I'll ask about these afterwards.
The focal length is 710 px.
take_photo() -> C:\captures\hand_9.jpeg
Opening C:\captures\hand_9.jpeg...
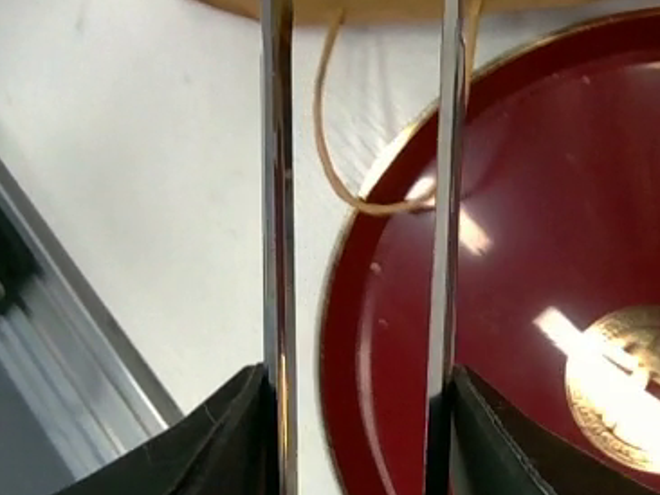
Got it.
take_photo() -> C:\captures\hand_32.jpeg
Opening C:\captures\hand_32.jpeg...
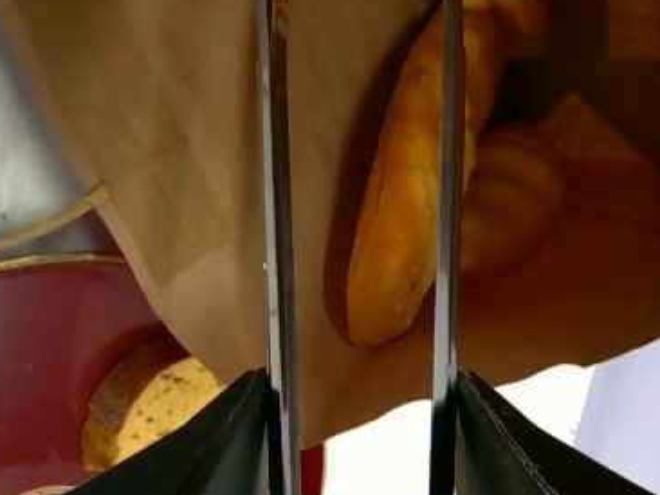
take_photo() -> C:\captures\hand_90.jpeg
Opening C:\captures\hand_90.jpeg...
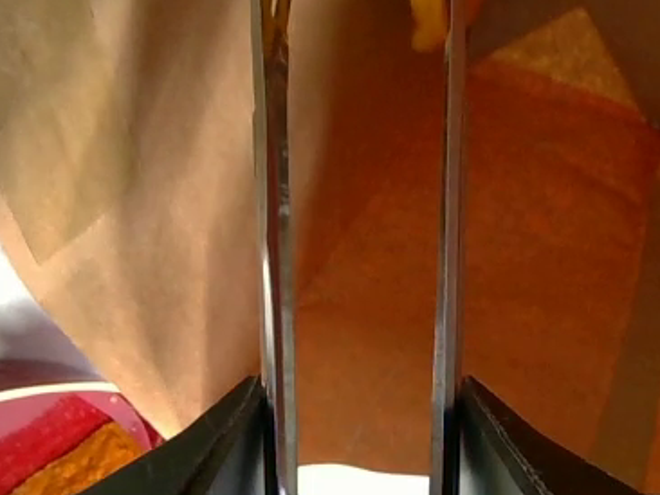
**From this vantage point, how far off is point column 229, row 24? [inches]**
8.0

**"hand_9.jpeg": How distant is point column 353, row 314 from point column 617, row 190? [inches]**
5.3

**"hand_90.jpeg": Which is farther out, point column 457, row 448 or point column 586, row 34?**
point column 586, row 34

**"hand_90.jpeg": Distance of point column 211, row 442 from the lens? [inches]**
3.9

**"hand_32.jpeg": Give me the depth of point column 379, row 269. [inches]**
12.0

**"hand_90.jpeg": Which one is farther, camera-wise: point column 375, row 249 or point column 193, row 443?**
point column 375, row 249

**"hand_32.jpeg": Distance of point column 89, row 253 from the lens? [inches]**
11.4

